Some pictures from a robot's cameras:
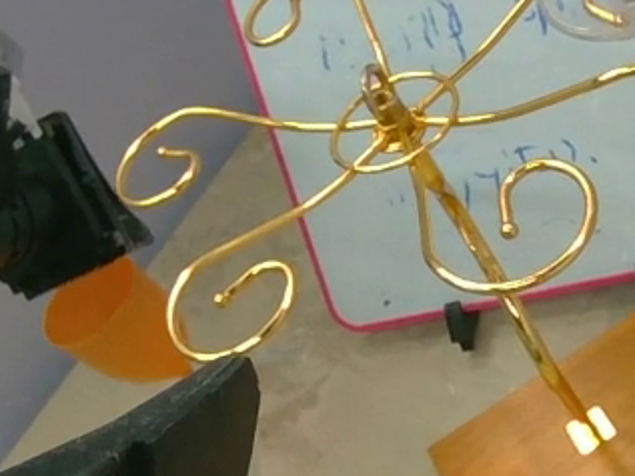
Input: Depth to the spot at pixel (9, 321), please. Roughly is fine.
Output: 919 mm
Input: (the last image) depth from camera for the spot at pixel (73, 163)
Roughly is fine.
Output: 579 mm
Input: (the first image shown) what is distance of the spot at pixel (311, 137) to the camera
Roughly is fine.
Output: 689 mm
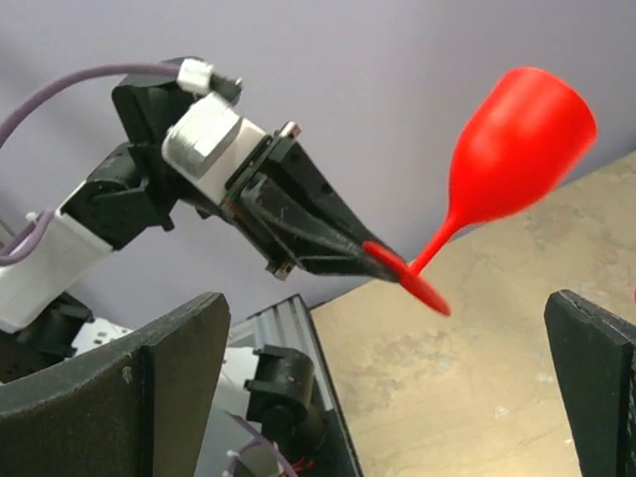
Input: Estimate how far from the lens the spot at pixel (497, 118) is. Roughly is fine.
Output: 344 mm
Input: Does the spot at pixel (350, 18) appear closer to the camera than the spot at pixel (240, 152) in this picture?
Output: No
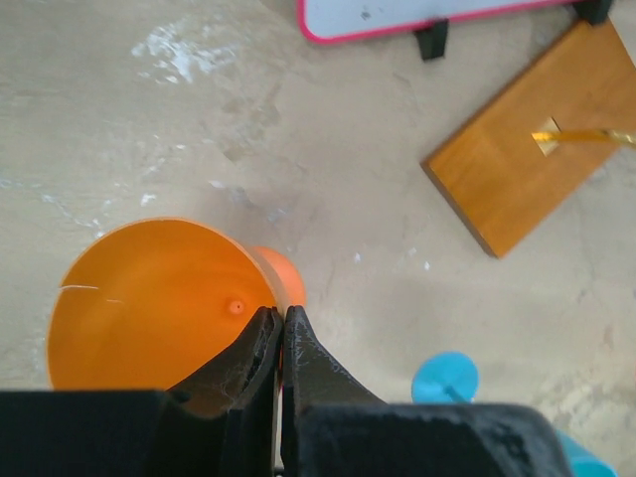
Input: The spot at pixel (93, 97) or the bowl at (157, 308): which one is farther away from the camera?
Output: The spot at pixel (93, 97)
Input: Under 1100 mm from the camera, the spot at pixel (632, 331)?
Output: Yes
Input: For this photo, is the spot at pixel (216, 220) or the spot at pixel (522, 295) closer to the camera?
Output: The spot at pixel (216, 220)
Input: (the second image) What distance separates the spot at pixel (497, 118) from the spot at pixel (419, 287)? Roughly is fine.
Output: 124 mm
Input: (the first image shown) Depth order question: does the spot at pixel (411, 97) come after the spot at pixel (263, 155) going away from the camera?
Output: No
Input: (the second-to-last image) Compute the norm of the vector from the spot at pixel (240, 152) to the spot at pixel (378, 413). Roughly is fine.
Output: 456 mm
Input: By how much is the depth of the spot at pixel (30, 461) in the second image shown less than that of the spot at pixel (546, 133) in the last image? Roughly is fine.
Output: 320 mm
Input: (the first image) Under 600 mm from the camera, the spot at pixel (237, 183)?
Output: No
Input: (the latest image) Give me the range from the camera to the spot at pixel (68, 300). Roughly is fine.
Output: 161 mm
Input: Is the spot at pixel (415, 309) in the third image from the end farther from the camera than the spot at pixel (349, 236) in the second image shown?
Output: Yes
